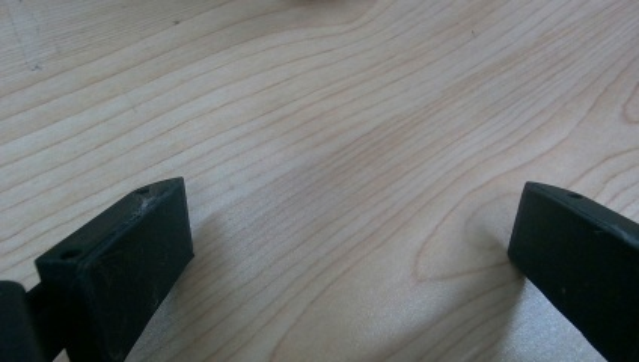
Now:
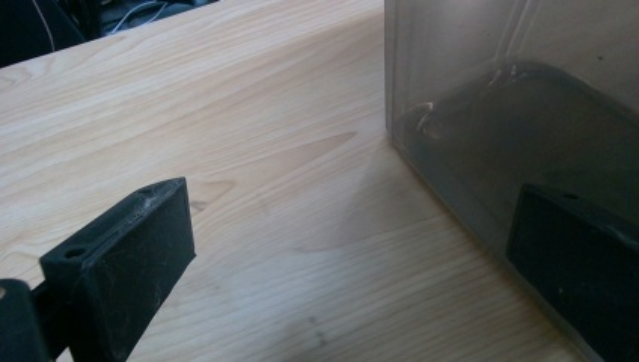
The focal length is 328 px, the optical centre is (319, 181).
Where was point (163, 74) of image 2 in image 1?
out of view
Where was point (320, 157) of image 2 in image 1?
out of view
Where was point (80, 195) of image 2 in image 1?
out of view
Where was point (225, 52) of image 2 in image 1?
out of view
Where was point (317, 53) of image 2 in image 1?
out of view
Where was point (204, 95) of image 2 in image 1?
out of view
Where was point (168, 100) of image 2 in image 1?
out of view
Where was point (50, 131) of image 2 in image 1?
out of view
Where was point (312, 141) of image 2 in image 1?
out of view
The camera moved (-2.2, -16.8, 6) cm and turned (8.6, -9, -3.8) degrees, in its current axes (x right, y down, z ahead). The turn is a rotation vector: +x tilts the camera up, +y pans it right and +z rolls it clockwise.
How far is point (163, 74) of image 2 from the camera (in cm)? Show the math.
In image 1: out of view, so can't triangulate
Depth by eye ≈ 23.7 cm
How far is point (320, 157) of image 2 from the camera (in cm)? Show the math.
In image 1: out of view, so can't triangulate
Depth by eye ≈ 18.0 cm
